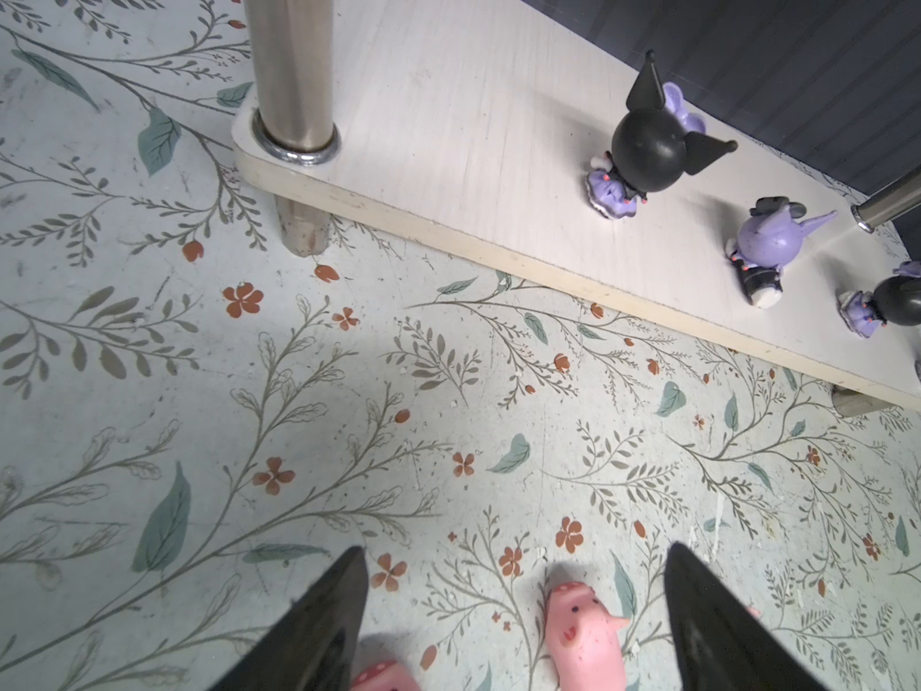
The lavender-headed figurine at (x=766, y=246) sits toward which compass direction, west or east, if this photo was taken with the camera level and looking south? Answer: west
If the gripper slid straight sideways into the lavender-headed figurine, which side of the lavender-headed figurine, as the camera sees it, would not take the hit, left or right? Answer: right
